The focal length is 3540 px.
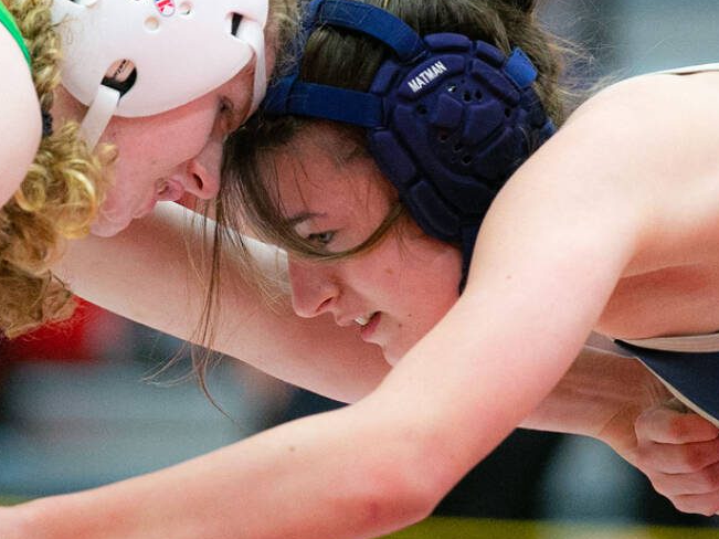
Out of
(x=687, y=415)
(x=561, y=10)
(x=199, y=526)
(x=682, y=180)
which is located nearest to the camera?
(x=199, y=526)

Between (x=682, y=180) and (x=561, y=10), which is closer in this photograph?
(x=682, y=180)

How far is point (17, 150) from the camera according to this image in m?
3.40

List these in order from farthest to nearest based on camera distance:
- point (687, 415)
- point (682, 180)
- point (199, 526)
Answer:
1. point (687, 415)
2. point (682, 180)
3. point (199, 526)

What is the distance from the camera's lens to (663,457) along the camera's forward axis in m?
4.80

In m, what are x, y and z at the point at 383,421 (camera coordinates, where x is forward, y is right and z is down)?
(3.13, 0.02, 0.13)

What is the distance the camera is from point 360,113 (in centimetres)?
429

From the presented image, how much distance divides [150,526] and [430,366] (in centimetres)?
29

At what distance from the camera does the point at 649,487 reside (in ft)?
28.9

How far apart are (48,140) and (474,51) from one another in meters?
0.58

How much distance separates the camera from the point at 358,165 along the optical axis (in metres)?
4.34

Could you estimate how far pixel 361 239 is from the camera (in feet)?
14.3

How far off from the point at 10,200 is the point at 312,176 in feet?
1.67

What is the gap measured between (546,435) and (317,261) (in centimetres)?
354

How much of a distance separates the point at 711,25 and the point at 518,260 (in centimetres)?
794

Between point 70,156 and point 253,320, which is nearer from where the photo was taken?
point 70,156

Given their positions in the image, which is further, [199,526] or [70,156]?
[70,156]

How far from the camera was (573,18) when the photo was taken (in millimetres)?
8778

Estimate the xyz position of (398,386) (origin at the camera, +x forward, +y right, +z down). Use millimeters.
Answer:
(3178, 35, 105)

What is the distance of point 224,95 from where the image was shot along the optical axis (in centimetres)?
440

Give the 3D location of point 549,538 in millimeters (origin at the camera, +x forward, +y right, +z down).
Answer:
(8220, 440, 623)

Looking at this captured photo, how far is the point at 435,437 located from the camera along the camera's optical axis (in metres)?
3.12

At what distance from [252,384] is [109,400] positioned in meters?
1.51
